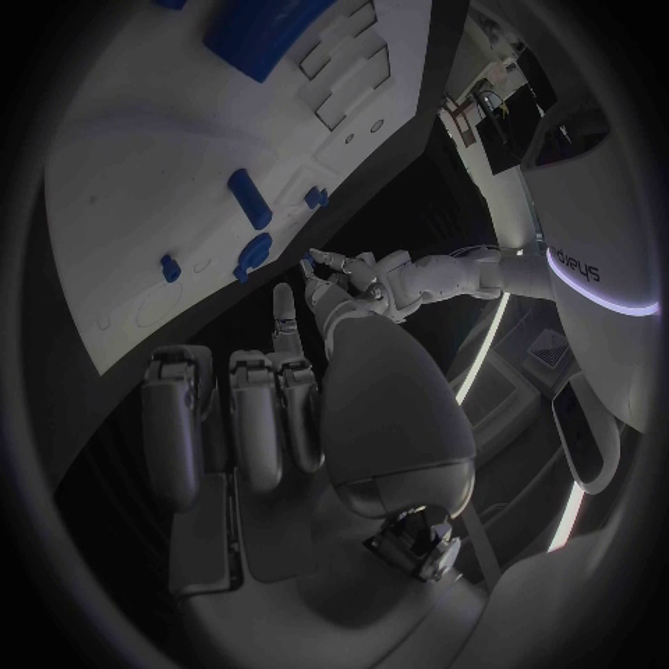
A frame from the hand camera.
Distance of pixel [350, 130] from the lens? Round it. 0.17 m
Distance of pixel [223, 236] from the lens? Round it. 0.17 m
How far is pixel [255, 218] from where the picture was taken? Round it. 0.11 m
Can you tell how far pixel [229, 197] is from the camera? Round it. 0.12 m
